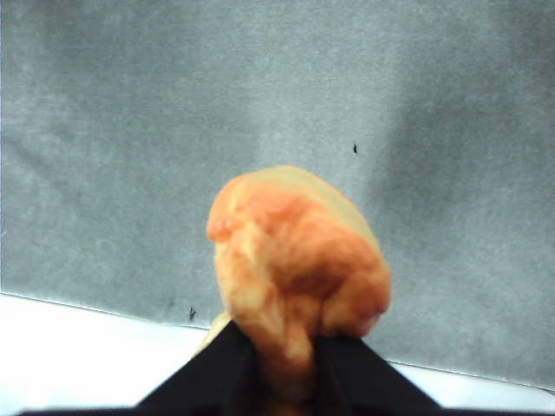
Of the surface at (x=271, y=350) and the surface at (x=137, y=278), which one is farther from the camera?
Answer:
The surface at (x=137, y=278)
How far into the scene is the surface at (x=297, y=393), counting from the camera?
Answer:
9.0 cm
Estimate the distance that separates the grey table at pixel (x=131, y=130) and the bread at pixel (x=295, y=261).
Answer:
24.7 cm
In this image, is the surface at (x=113, y=348) over 20 cm away from the camera? Return a boolean.
Answer:
True
